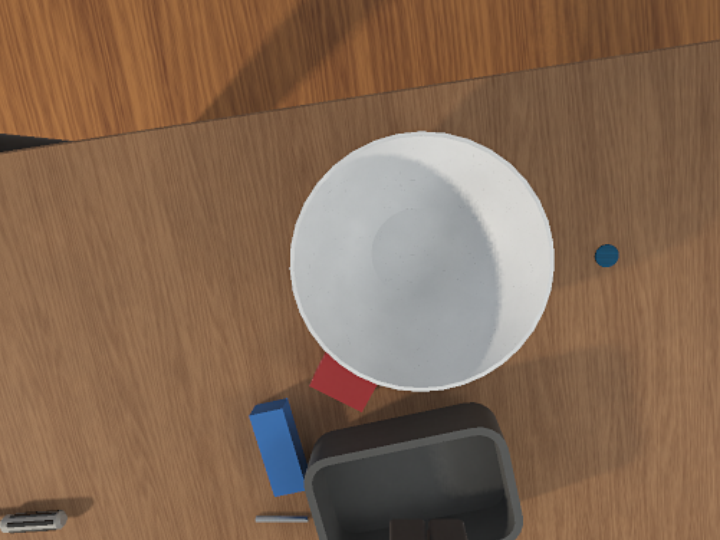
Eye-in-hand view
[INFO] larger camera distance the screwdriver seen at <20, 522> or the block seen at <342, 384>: the screwdriver
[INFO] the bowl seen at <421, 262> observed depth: 0.447m
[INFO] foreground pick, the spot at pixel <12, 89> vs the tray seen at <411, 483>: the tray seen at <411, 483>
